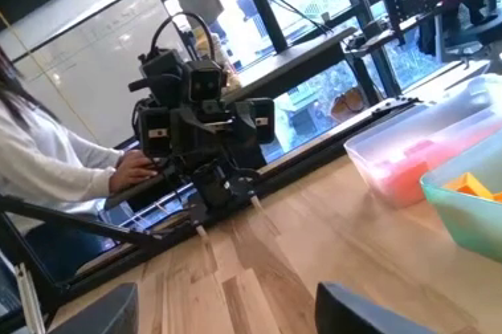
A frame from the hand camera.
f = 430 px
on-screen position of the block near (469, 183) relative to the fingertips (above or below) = above
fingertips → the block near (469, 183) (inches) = 13.4
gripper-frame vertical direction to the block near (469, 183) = down
